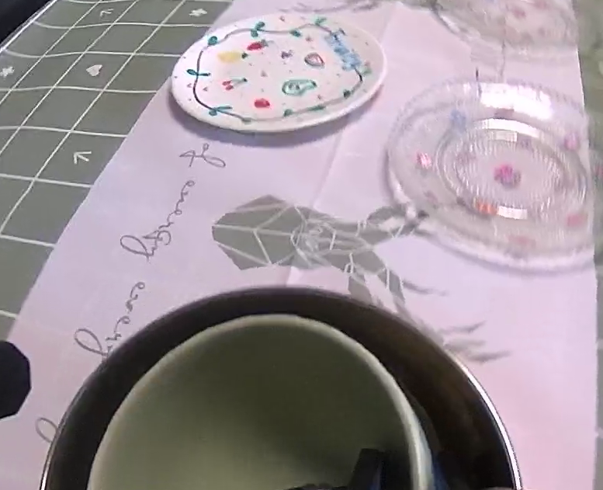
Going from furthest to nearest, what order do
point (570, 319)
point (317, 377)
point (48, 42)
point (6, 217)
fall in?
point (48, 42) > point (6, 217) > point (570, 319) > point (317, 377)

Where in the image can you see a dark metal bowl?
(466,394)

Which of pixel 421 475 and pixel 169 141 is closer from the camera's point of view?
pixel 421 475

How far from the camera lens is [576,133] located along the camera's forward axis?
0.353m

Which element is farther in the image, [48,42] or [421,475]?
[48,42]

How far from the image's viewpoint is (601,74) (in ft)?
1.319

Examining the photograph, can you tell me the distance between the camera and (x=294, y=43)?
1.392ft

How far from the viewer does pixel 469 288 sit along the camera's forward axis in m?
0.281

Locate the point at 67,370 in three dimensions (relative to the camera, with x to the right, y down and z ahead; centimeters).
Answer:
(-11.8, 5.8, 27.0)

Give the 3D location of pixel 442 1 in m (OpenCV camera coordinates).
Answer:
(0.114, -0.216, 0.468)

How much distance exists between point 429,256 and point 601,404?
11.4 cm

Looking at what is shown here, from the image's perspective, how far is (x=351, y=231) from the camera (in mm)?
308

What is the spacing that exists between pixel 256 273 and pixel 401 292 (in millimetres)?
74

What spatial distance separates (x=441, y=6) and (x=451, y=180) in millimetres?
219

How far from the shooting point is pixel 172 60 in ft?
1.422

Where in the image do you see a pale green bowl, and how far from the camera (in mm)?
[256,417], 160 mm

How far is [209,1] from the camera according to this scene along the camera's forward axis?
49.5 cm

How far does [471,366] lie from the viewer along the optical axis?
25.4 centimetres

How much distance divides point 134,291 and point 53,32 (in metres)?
0.339
